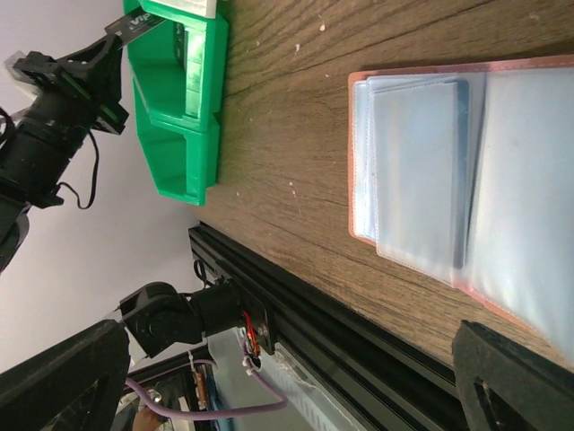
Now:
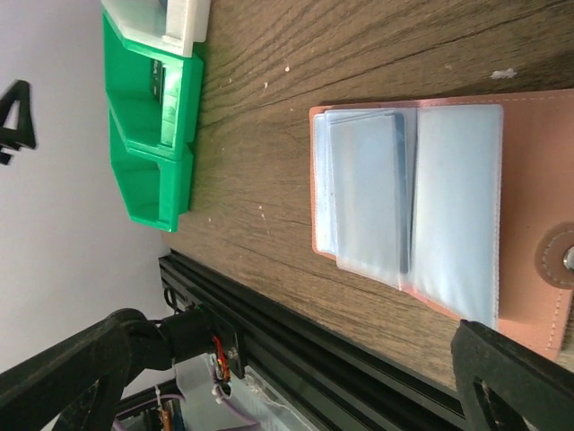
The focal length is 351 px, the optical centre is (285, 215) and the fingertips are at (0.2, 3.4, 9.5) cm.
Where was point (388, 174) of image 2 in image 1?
[443, 154]
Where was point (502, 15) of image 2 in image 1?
out of view
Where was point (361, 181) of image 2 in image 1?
[410, 161]
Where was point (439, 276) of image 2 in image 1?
[504, 276]
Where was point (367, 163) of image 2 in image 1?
[418, 141]
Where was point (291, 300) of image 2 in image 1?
[323, 283]
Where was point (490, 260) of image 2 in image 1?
out of view
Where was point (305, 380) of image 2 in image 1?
[336, 363]
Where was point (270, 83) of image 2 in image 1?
[302, 44]
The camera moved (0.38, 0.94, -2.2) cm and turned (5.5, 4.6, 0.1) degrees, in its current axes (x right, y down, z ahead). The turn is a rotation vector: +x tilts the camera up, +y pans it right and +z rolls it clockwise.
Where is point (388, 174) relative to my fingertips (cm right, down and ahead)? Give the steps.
Same point in image 1: (443, 154)
Lens distortion: small
Without the rotation = (443, 154) rotated by (-5.5, -4.6, -0.1) degrees = (409, 189)
Shift in x = 409 - 388 = 21 px
Pixels from centre = 409 - 285 = 124 px
Depth = (focal length × move right - pixels from centre × move ahead) / shift = (351 × 0.38 - 124 × (-2.2)) / 21 = (133.38 - (-272.8)) / 21 = 406.18 / 21 = 19.3 cm
Right of the camera = (x - centre x) × depth / focal length = (388 - 285) × 19.3 / 351 = 5.7 cm
Down from the camera = (y - centre y) × depth / focal length = (174 - 215) × 19.3 / 351 = -2.3 cm
From the fingertips = (right, down, depth) - fingertips = (5.7, -2.3, 19.3) - (0.2, 3.4, 9.5) = (5.5, -5.7, 9.8) cm
Between the fingers? no
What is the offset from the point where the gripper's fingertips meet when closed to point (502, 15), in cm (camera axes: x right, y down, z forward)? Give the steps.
Same point in image 1: out of view, so can't triangulate
Estimated depth ≈ 13.9 cm
Right of the camera = (x - centre x) × depth / focal length = (502 - 285) × 13.9 / 351 = 8.6 cm
Down from the camera = (y - centre y) × depth / focal length = (15 - 215) × 13.9 / 351 = -7.9 cm
From the fingertips = (right, down, depth) - fingertips = (8.6, -7.9, 13.9) - (0.2, 3.4, 9.5) = (8.4, -11.3, 4.4) cm
Between the fingers? no
